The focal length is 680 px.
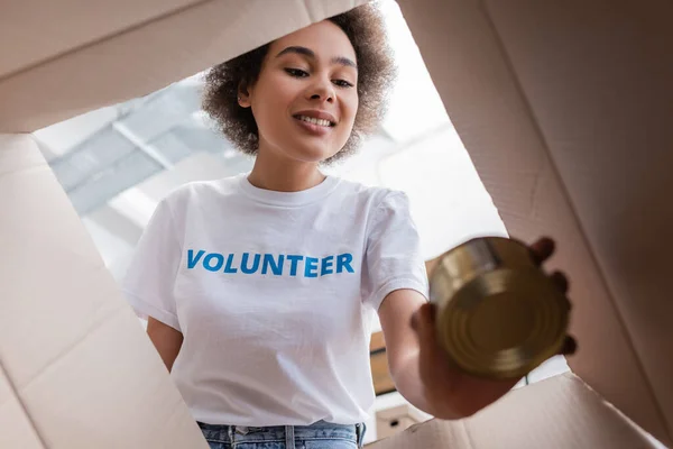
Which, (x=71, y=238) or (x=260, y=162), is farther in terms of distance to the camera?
(x=260, y=162)

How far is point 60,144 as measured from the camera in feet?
5.26

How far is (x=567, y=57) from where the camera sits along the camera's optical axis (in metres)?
0.47

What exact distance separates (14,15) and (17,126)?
16 cm

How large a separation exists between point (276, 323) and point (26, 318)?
302 millimetres

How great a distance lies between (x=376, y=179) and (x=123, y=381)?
1660mm

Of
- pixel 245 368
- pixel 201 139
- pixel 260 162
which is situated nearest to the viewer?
pixel 245 368

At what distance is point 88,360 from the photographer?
63 cm

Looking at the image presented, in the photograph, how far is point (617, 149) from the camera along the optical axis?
1.53 ft

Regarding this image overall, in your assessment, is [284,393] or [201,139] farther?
[201,139]

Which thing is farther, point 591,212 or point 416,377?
point 416,377

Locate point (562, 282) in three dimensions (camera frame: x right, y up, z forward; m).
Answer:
(0.15, -0.04, 0.45)

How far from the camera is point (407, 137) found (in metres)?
2.25

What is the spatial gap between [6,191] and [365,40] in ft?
2.02

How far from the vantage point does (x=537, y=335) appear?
1.50 ft

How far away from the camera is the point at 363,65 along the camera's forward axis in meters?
1.09

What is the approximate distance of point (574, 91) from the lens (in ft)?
1.57

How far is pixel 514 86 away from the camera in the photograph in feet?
1.72

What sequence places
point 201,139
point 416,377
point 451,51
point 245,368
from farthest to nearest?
point 201,139 → point 245,368 → point 416,377 → point 451,51

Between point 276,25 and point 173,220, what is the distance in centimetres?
44

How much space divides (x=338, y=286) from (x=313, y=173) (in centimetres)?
19

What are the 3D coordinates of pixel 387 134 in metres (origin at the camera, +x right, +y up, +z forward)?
(0.17, 0.29, 2.21)

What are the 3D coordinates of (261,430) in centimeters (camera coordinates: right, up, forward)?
(-9, -24, 78)
